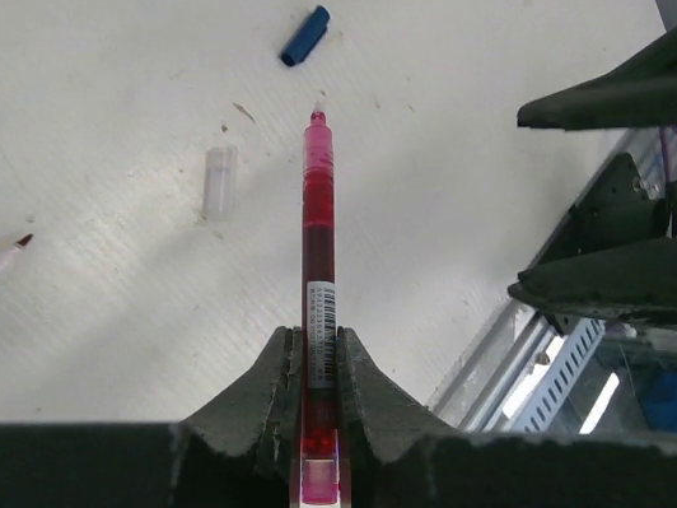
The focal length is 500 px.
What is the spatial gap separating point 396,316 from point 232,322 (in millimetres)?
119

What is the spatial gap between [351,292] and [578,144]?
28.7cm

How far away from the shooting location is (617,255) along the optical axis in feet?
0.428

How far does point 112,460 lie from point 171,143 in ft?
0.839

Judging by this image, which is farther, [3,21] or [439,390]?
[439,390]

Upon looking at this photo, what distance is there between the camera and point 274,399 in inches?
3.49

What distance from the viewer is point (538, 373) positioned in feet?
1.414

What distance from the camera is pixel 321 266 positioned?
0.142 metres

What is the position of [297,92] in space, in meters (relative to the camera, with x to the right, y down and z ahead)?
(-0.025, -0.098, 0.308)

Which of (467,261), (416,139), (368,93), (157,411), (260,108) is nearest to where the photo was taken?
(157,411)

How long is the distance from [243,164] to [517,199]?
0.793 ft

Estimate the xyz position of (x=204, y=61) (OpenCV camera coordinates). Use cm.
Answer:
(-7.4, -10.6, 27.7)

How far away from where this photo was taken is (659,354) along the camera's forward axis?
56.1 centimetres

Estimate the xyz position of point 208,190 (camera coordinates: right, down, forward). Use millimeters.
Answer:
(-72, -35, 275)

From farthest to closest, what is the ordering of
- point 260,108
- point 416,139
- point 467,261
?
point 467,261 > point 416,139 > point 260,108

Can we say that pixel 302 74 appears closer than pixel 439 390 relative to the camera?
Yes

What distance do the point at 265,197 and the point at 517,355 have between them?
25.7 cm

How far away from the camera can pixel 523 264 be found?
1.387 ft

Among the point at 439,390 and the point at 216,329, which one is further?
the point at 439,390

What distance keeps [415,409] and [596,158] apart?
47.8 cm

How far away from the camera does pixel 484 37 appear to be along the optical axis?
40.4 centimetres

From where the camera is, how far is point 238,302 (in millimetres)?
282

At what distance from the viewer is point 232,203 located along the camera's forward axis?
0.282 m
